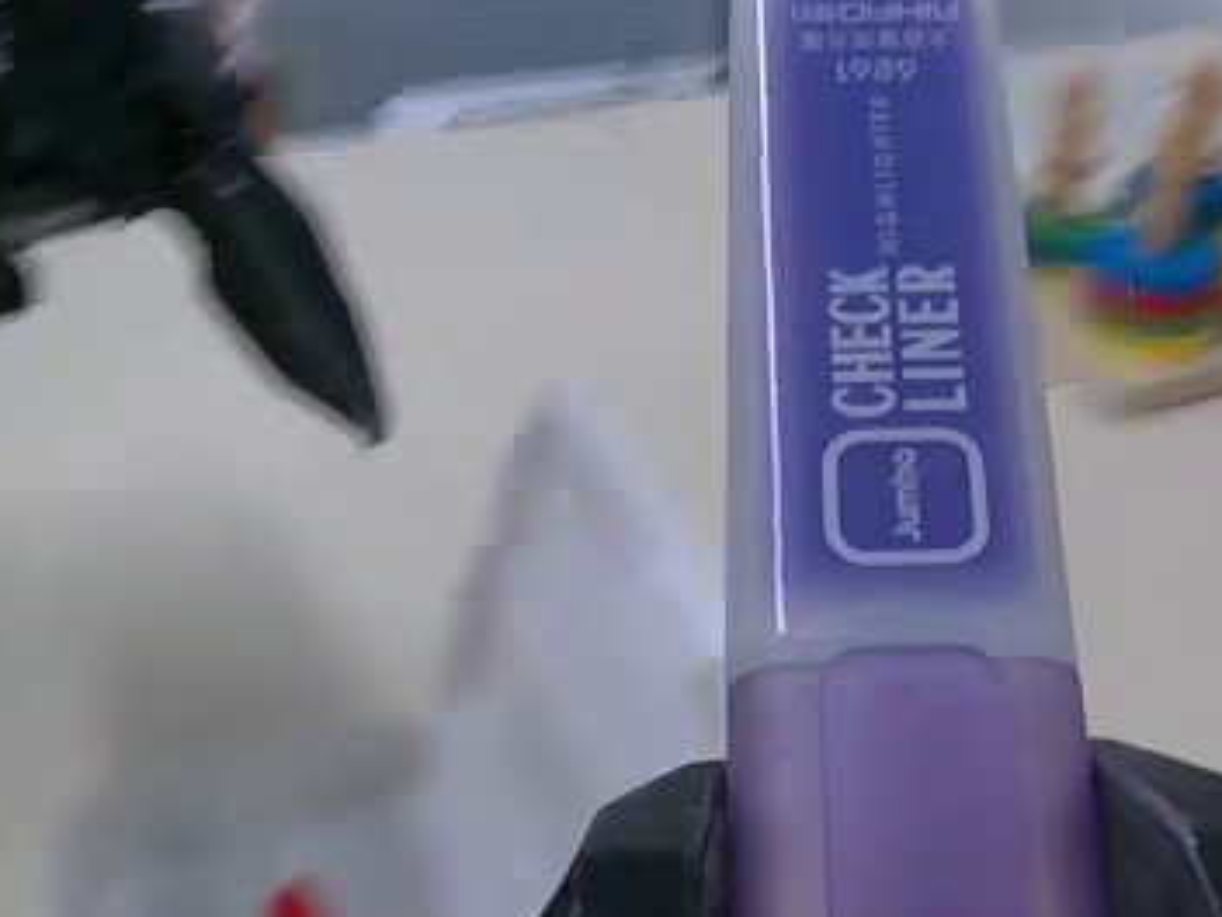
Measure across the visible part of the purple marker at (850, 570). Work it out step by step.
True size ~ 2.4 cm
Endpoints: (730, 573), (1060, 567)
Size in pixels = sqrt((1060 - 730)**2 + (573 - 567)**2) = 330 px
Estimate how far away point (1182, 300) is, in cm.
48.5
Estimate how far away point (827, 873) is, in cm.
8.9
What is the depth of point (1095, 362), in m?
0.485
